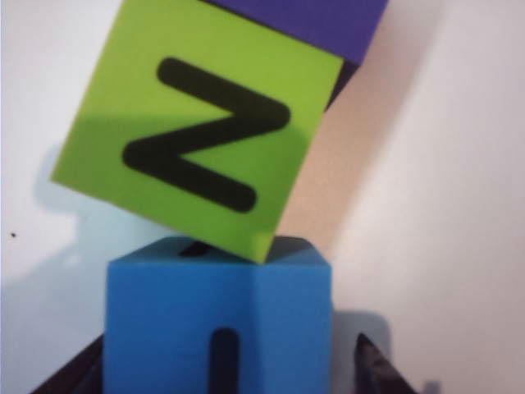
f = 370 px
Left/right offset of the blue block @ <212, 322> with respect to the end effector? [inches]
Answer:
0.1 to the left
